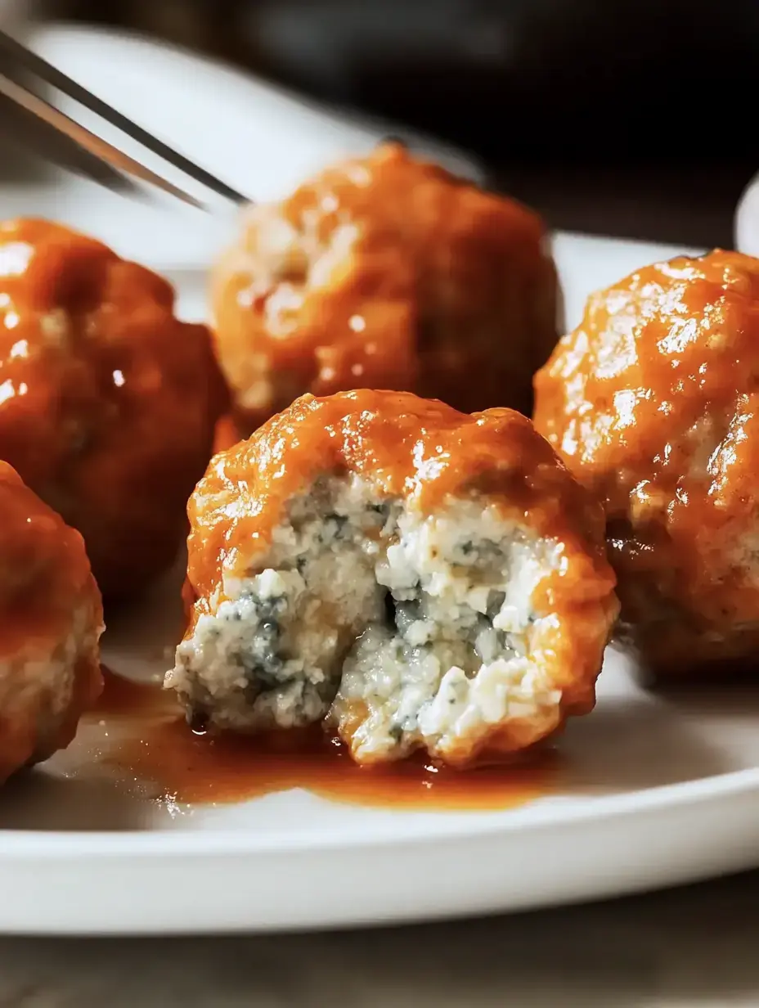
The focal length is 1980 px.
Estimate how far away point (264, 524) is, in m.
0.188
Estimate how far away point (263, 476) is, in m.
0.189
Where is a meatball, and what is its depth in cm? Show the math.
Position in the image: (393, 582)
Edge pixels: (190, 569), (611, 591)
Size in the image = √((611 - 190)² + (591 - 569)²) = 422 px
Physical size ≈ 4.0 cm
Distance from the camera = focal length × physical size / size in the image = 1980 × 4.0 / 422 = 18.8 cm
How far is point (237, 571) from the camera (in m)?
0.189
